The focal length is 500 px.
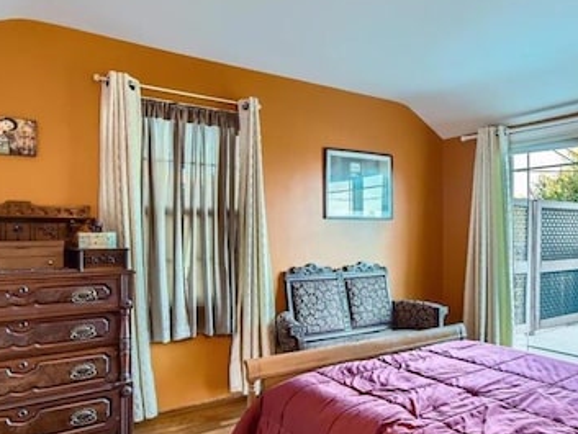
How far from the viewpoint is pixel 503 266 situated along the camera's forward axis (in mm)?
4267

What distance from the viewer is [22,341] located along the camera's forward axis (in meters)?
2.81

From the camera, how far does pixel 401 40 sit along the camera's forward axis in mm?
3398

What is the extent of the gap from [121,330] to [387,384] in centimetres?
173

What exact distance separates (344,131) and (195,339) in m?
2.22

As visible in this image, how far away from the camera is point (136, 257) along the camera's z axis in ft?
11.3

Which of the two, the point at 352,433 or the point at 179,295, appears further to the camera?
the point at 179,295

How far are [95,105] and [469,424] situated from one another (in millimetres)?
3057

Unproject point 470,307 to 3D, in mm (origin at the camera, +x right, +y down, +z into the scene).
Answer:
(1723, 851, 4492)

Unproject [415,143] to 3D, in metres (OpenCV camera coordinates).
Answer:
(1.31, -0.75, 4.98)

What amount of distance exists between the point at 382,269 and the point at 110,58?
9.15 feet

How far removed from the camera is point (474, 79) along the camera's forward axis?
3917 mm

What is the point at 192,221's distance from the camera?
3784 millimetres

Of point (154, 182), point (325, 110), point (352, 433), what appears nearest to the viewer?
point (352, 433)

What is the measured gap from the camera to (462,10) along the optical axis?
2.88 meters

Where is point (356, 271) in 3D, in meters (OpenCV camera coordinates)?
(0.62, 0.49, 4.40)

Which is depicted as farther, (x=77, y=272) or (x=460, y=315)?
(x=460, y=315)

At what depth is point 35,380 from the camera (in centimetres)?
283

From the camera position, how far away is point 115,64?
3604 millimetres

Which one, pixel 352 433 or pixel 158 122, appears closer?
pixel 352 433

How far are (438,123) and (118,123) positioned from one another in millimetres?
3079

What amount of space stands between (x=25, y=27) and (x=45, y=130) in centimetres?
64

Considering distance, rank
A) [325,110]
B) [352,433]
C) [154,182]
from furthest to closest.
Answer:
[325,110] > [154,182] > [352,433]
